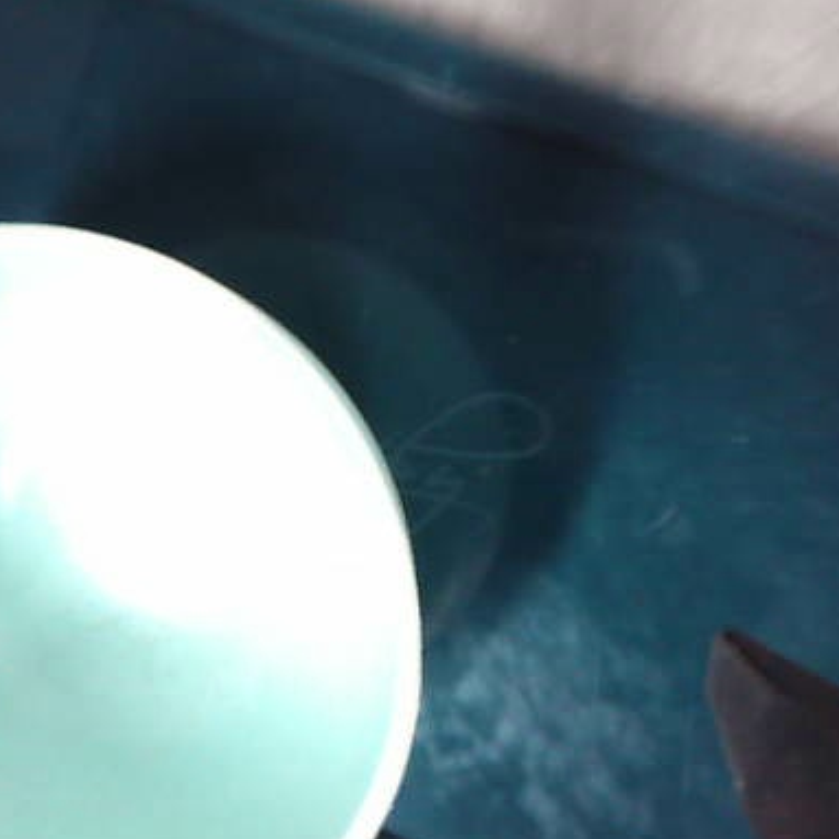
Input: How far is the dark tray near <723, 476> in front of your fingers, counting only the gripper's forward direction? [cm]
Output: It's 5.7 cm.
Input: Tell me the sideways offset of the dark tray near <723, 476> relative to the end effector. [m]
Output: Looks like 0.067 m right.
